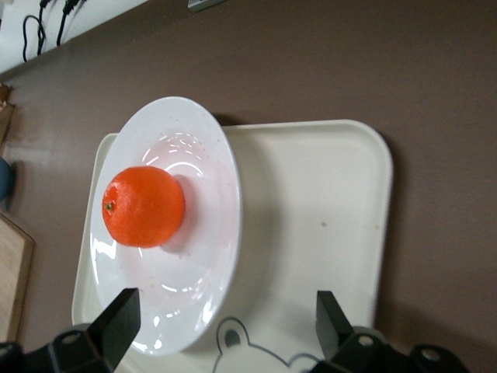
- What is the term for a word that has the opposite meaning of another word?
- Such a word is called an antonym.
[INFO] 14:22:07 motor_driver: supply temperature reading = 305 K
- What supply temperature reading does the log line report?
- 305 K.
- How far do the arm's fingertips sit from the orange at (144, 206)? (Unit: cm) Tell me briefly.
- Around 11.9 cm, I'd say.
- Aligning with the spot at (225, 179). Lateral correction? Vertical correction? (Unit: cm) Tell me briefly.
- Go 0.8 cm left and 5.7 cm up.
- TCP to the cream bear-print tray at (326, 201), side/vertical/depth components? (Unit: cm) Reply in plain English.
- 6.2 cm right, 4.6 cm up and 4.2 cm forward to reach the cream bear-print tray at (326, 201).
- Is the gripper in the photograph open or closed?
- It is open.
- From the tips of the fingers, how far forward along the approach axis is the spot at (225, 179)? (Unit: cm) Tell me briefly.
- 7.5 cm from the fingertips.
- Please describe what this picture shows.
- An orange fruit rests on a white plate that lies partly over a cream tray with a bear design, with two black gripper fingers visible at the lower edge.
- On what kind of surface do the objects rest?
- A plain brownish surface.
